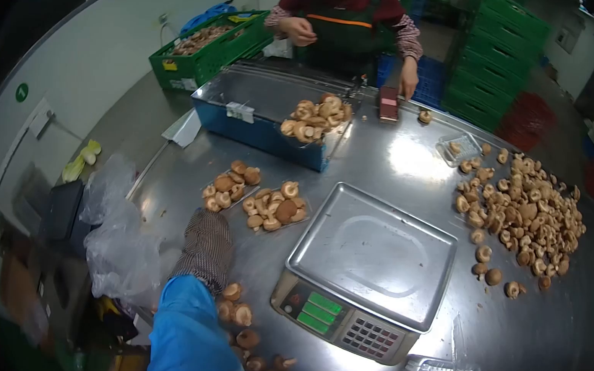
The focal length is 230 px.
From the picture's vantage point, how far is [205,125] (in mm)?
844

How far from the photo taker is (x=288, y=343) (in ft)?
1.502

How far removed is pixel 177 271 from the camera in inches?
13.75

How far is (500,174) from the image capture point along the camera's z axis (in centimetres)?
64.6

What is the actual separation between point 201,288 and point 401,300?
14.90 inches

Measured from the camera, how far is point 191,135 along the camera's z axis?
2.591ft

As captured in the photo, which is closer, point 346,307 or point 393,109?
point 346,307

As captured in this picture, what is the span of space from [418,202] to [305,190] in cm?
34.9

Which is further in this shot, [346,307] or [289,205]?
[289,205]

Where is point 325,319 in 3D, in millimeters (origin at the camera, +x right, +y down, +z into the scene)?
(55, 289, 441)

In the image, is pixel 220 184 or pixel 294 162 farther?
pixel 294 162

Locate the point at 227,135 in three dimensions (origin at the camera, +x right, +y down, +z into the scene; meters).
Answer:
(-0.251, -0.180, 0.807)

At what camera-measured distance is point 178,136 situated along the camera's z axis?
0.737 meters

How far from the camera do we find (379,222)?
499mm

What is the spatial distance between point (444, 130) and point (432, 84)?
53.45 inches

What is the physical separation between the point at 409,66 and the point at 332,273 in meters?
0.740

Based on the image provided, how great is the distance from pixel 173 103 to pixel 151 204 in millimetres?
748

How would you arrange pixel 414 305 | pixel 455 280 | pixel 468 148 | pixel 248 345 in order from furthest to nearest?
pixel 468 148
pixel 455 280
pixel 248 345
pixel 414 305

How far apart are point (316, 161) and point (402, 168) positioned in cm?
29.1

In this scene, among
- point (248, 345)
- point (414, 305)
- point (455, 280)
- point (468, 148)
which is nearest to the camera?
point (414, 305)

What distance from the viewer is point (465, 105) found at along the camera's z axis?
1446mm

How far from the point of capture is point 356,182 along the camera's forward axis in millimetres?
700

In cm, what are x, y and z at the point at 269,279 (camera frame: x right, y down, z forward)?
(-7.3, 23.3, 54.7)
